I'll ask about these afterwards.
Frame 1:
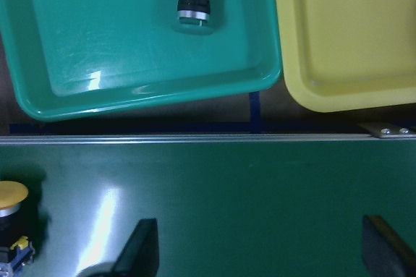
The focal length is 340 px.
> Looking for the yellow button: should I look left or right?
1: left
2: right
1: left
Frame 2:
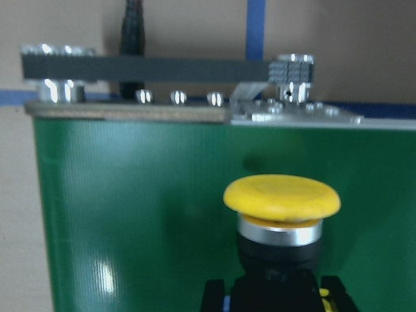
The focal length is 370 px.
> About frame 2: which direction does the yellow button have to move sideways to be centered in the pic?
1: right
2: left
2: left
